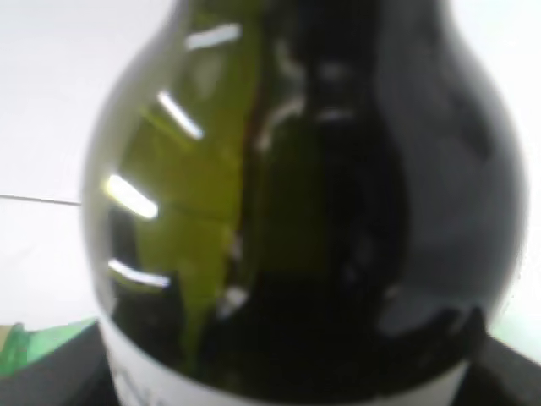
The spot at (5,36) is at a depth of 313 millimeters.
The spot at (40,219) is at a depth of 329 millimeters.
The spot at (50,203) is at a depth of 329 millimeters.
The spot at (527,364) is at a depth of 74 millimeters.
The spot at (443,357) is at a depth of 83 millimeters.
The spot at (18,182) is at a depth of 333 millimeters.
